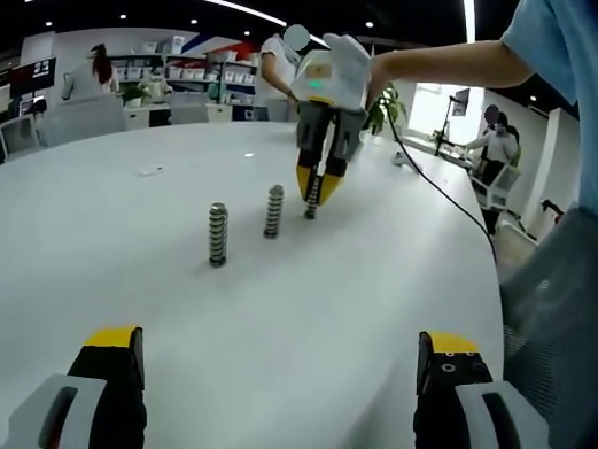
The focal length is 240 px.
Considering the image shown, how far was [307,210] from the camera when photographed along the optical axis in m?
0.319

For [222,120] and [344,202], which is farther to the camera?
[222,120]

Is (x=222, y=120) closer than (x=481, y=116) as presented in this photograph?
Yes

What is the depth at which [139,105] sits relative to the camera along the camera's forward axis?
8.314 feet

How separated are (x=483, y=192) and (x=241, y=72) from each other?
5.618 meters

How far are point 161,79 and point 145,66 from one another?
1329mm

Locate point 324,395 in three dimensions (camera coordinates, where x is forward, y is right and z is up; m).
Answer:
(0.121, 0.017, -0.105)

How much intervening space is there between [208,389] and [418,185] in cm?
67.5

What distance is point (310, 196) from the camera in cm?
31.1

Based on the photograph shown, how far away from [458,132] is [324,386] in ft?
18.420

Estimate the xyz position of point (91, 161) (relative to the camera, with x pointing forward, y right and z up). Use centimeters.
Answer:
(40.4, -49.2, 15.0)

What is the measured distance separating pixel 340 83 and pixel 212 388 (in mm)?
254

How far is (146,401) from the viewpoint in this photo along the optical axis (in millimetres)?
90

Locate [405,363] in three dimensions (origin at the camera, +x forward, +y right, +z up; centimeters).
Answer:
(14.7, 8.1, -10.3)

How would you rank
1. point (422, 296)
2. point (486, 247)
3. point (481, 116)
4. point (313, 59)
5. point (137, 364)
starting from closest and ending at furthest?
point (137, 364) < point (313, 59) < point (422, 296) < point (486, 247) < point (481, 116)

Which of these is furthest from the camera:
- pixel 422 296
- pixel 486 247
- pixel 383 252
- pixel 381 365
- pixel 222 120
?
pixel 222 120

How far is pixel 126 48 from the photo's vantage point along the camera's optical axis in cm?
320.0

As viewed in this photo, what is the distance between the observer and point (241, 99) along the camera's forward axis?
5002 mm

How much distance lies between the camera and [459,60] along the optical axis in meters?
0.204

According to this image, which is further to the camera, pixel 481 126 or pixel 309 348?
pixel 481 126

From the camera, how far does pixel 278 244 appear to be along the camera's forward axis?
10.21 inches

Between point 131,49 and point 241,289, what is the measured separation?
20.125 ft

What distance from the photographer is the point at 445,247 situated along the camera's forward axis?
321 millimetres
